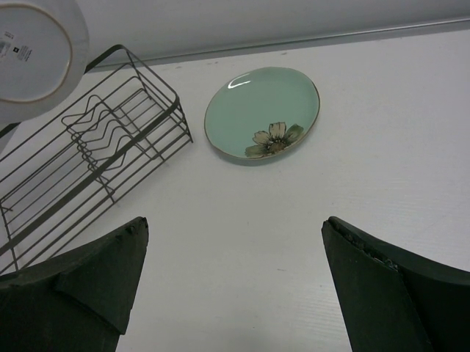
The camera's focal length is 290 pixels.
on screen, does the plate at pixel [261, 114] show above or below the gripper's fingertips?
Above.
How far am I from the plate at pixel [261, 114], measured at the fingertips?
37.2 cm.
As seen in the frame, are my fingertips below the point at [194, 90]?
Yes.
